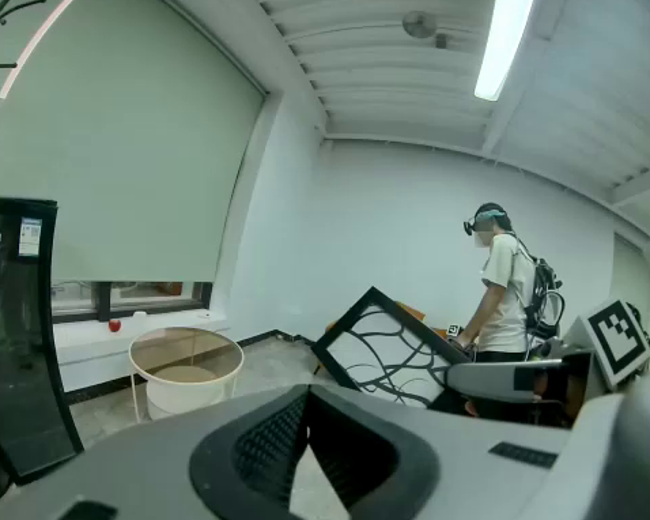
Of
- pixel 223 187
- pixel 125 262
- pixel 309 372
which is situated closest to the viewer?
pixel 125 262

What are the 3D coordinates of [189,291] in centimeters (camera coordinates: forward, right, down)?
(177.4, -133.4, 28.8)

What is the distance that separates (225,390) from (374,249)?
6.647 ft

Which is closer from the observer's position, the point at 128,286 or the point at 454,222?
the point at 128,286

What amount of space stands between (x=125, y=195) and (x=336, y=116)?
2482 mm

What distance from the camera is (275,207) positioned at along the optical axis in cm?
204.2

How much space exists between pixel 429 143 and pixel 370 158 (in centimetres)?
72.3

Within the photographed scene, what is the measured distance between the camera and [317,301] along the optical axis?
248.4 centimetres

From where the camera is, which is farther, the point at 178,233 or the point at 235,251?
the point at 235,251

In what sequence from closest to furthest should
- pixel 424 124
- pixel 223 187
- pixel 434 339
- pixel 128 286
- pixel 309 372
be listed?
pixel 434 339 → pixel 128 286 → pixel 223 187 → pixel 309 372 → pixel 424 124

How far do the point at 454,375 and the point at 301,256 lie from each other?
8.155 ft

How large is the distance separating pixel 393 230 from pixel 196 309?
7.301 feet

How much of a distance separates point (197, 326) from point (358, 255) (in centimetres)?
181.6

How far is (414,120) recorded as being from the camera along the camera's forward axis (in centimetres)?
216.1

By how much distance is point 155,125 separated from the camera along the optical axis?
96.8 centimetres

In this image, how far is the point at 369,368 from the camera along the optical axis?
7.72 inches

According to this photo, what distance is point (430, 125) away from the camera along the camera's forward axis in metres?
2.160

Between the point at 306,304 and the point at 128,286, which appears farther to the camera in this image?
the point at 306,304

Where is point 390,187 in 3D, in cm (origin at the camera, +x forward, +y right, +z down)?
(241.2, 78.8, -88.0)

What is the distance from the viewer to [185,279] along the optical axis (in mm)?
1406

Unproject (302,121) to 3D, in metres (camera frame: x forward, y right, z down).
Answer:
(2.153, -0.230, -1.571)

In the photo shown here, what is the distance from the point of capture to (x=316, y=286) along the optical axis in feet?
8.234

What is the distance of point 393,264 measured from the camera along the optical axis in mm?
2301
